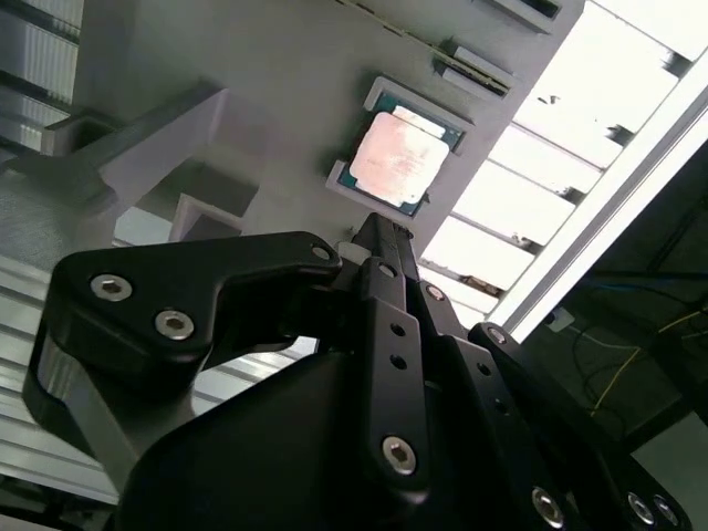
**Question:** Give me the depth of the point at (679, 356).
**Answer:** 1380 millimetres

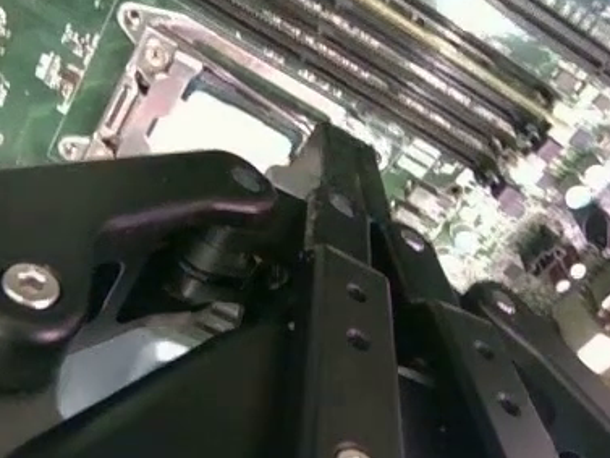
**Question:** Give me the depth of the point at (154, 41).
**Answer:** 205 millimetres

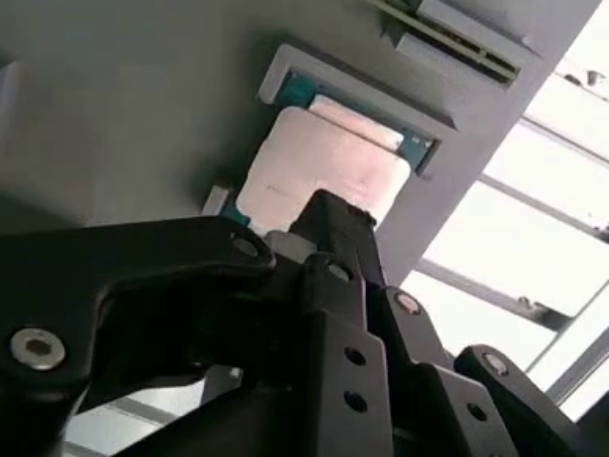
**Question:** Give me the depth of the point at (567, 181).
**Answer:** 209 millimetres

